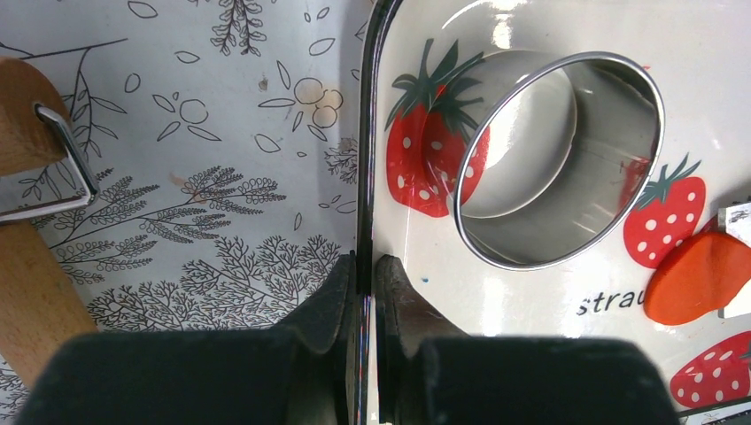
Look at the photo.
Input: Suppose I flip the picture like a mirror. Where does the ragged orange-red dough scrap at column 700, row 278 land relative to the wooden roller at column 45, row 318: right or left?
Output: left
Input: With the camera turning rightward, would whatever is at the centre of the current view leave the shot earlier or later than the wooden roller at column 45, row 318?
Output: later
